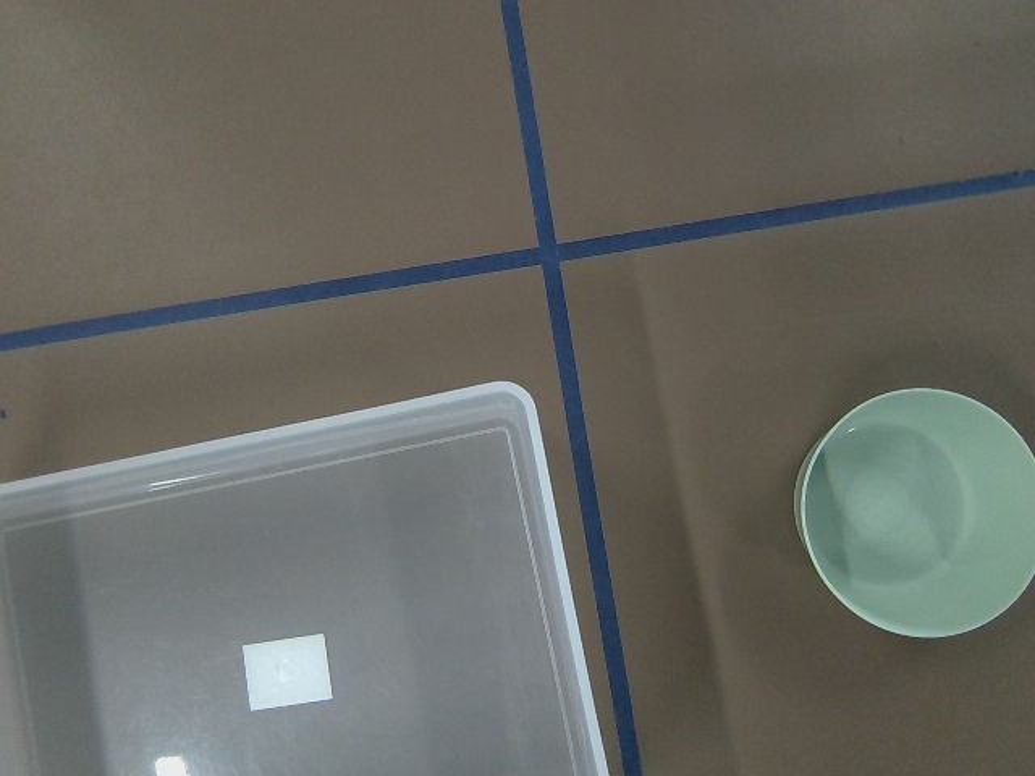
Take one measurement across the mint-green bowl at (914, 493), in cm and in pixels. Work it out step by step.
True size ≈ 12.4 cm
Edges: (915, 388), (915, 636)
Apparent size = 636 − 388 = 248 px
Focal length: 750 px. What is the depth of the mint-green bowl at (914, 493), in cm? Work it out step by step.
Depth = focal length × true size ÷ apparent size = 750 × 12.4 ÷ 248 = 37.5 cm
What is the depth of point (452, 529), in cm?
41.0
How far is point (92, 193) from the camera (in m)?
0.425
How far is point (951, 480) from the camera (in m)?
0.407
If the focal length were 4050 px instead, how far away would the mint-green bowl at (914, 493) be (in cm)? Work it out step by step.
Depth = focal length × true size ÷ apparent size = 4050 × 12.4 ÷ 248 = 202.5 cm
